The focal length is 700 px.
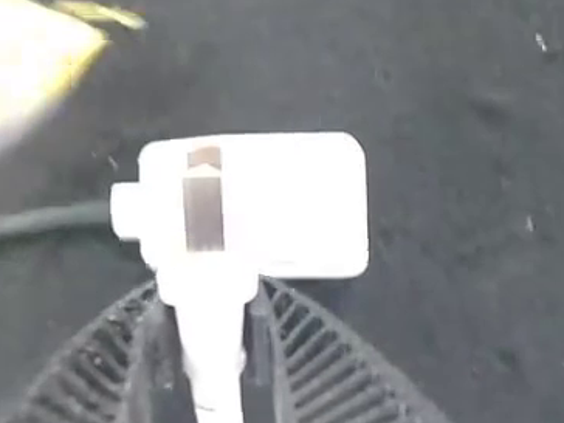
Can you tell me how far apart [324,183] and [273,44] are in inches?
1.78

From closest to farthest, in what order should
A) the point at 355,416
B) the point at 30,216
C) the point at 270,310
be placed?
the point at 355,416 → the point at 270,310 → the point at 30,216

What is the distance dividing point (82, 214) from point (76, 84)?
0.032 meters

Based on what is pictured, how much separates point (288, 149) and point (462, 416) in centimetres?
7.8

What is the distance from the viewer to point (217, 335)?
0.381 ft

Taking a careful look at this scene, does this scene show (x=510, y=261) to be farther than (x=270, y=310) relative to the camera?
Yes

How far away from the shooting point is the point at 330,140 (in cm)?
15.4

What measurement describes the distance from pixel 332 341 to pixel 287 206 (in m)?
0.048

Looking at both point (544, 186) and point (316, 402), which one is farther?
point (544, 186)

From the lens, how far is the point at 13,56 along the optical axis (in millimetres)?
75

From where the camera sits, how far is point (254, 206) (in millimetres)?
149

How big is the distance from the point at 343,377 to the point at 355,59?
10.0 cm

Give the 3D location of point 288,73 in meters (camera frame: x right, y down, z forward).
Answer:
(0.002, -0.034, 0.175)

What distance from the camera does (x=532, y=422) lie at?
17.3cm

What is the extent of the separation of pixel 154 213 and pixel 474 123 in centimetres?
8.5

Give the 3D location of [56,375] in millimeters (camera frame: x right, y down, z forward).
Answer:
(-31, 23, 98)

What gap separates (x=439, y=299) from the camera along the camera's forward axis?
0.174 m

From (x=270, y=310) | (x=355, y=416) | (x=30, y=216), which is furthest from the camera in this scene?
(x=30, y=216)

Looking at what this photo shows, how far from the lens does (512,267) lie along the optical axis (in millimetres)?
177

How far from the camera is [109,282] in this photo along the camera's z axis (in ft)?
0.545

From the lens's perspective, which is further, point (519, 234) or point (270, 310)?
point (519, 234)

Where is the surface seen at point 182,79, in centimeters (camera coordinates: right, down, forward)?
(-2.5, -3.2, 17.2)

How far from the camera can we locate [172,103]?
0.172 meters
